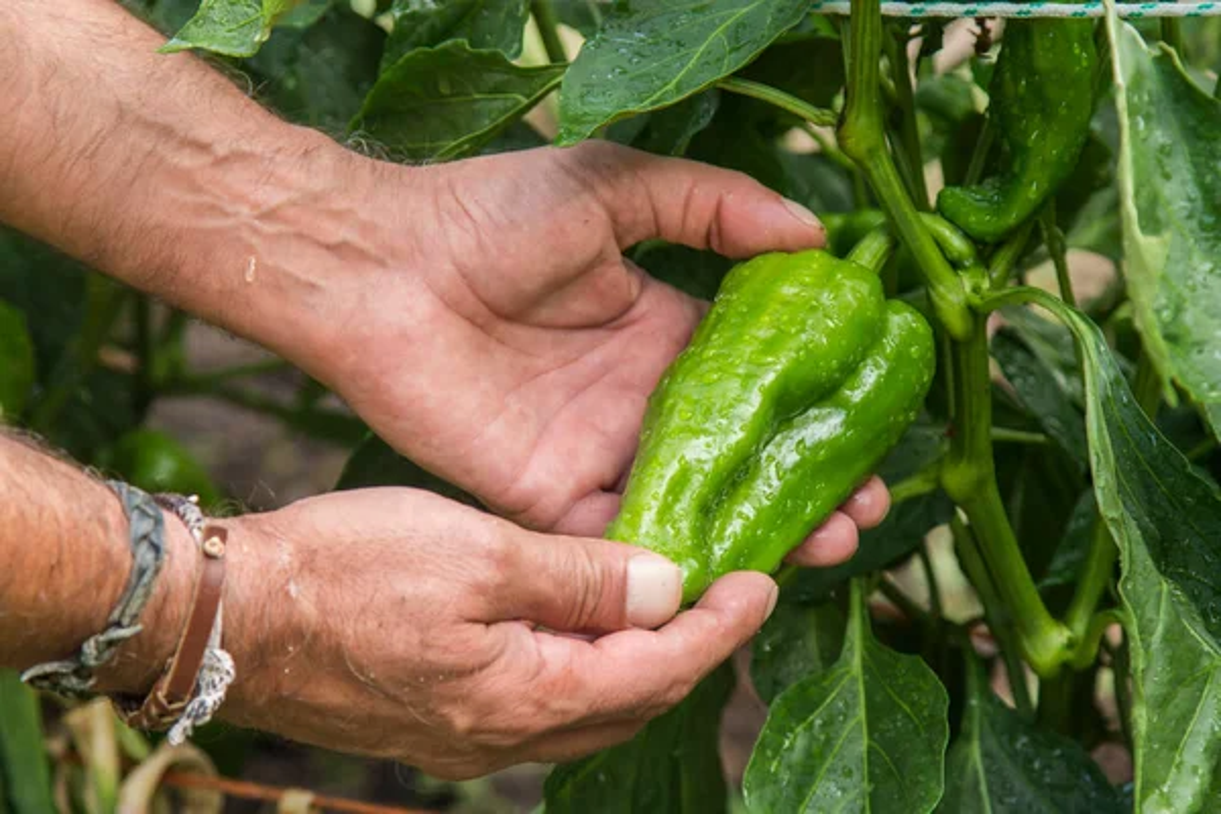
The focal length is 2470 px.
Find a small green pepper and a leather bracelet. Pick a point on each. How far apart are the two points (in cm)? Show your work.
Small green pepper: pixel (774, 414), depth: about 71.9 cm
Leather bracelet: pixel (188, 644), depth: about 66.3 cm
Difference across the image: about 17.2 cm
Depth difference = 71.9 - 66.3 = 5.6 cm
Distance = sqrt(difference across the image^2 + depth difference^2) = sqrt(17.2^2 + 5.6^2) = 18.1 cm
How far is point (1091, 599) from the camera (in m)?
0.769
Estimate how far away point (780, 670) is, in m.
0.824
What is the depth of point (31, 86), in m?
0.772
